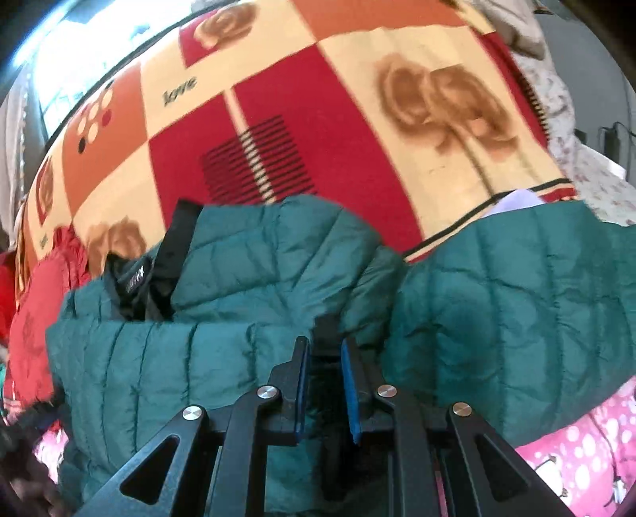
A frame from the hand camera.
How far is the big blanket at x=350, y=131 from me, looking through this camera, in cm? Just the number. 23.5
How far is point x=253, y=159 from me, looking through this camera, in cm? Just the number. 25.1
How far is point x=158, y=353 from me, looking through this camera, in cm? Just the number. 13.0
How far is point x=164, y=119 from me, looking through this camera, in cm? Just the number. 24.0
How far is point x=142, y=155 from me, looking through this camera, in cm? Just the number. 25.2
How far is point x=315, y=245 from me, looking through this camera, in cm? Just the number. 15.3
